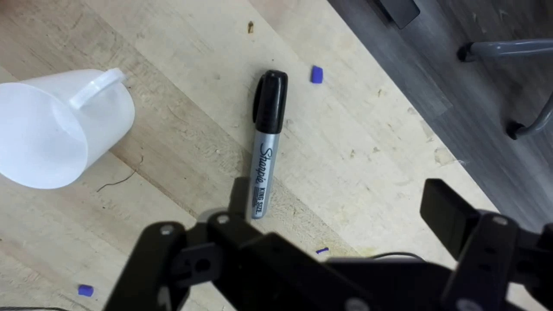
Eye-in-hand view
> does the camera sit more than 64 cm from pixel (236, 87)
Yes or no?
No
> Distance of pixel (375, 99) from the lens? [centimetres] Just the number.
27.5
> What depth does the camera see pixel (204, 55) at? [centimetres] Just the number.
26.2
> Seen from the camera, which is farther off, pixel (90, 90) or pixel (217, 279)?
pixel (90, 90)
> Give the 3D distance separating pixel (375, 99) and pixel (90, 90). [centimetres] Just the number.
21.6
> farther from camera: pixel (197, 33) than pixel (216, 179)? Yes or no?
No
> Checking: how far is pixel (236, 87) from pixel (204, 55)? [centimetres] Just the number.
3.7
